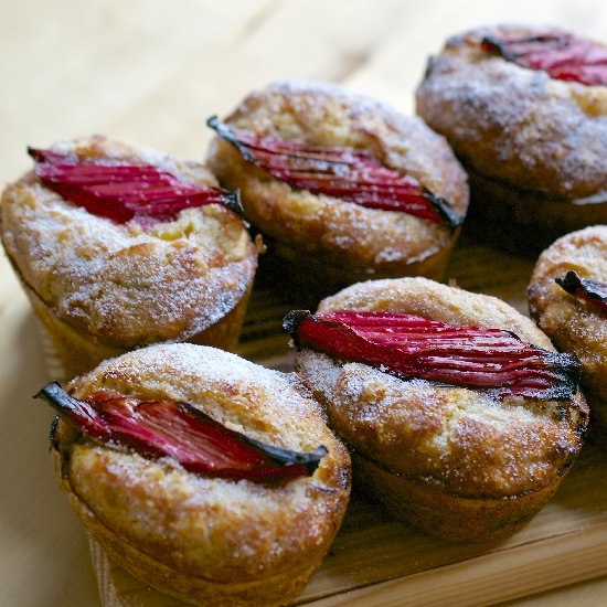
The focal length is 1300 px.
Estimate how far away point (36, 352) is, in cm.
38.7
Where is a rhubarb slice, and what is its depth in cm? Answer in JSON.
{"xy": [438, 352], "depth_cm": 32.2}
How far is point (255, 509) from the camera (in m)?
0.293
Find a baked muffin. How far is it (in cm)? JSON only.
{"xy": [443, 403], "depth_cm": 31.5}
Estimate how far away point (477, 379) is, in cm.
32.0
